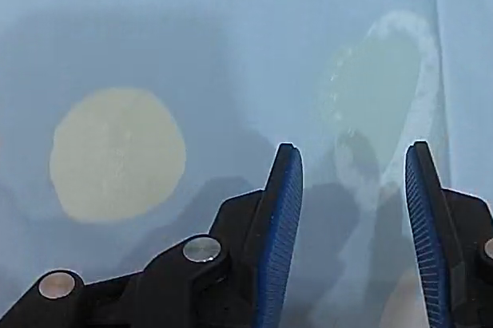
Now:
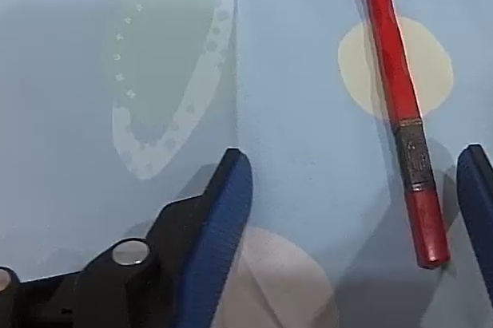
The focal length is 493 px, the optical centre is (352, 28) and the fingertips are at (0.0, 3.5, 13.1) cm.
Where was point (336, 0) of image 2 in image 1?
out of view
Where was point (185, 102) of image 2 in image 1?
[403, 143]
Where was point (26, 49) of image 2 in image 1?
[234, 81]
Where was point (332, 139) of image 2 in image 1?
out of view
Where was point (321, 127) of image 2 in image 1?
out of view
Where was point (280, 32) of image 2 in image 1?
[480, 86]
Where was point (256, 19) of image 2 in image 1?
[456, 73]
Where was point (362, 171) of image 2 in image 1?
out of view
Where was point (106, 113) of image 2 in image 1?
[328, 150]
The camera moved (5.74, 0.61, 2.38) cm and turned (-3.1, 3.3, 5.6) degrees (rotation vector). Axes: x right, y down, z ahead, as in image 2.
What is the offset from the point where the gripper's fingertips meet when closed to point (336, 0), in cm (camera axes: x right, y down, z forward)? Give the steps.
In image 1: out of view, so can't triangulate
Depth by eye ≈ 15.5 cm
Right of the camera = (x - centre x) · depth / focal length = (336 - 352) · 15.5 / 493 = -0.5 cm
Down from the camera = (y - centre y) · depth / focal length = (0 - 28) · 15.5 / 493 = -0.9 cm
Offset = (right, down, depth) - fingertips = (-0.5, -0.9, 15.5) - (0.0, 3.5, 13.1) = (-0.5, -4.4, 2.4) cm
Between the fingers? no
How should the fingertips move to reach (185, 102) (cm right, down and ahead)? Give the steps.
In image 1: (403, 143)
Lens distortion: small
With the camera's turn undone = (403, 143) rotated by (3.1, -3.3, -5.6) degrees = (384, 111)
Parallax in x = 384 - 185 = 199 px
Pixels from centre = 384 - 352 = 32 px
Depth = (focal length · move right - pixels from centre · move ahead) / parallax = (493 · 5.74 - 32 · 2.38) / 199 = (2829.82 - 76.16) / 199 = 2753.66 / 199 = 13.8 cm
Right of the camera ≈ -4.9 cm
Down from the camera ≈ 2.2 cm
Offset = (right, down, depth) - fingertips = (-4.9, 2.2, 13.8) - (0.0, 3.5, 13.1) = (-4.9, -1.3, 0.7) cm
Between the fingers? maybe
